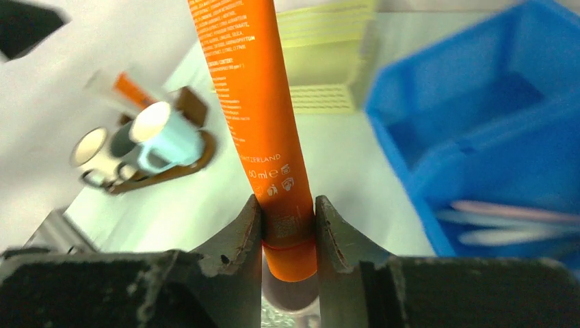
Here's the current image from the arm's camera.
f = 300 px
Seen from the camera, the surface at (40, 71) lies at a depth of six hundred fifty-five millimetres.
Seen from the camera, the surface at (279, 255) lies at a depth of one hundred thirty millimetres.
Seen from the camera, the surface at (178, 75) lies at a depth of eight hundred nineteen millimetres.
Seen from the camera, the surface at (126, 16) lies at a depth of seven hundred fifty-five millimetres.
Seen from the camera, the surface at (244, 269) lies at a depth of sixty-nine millimetres.
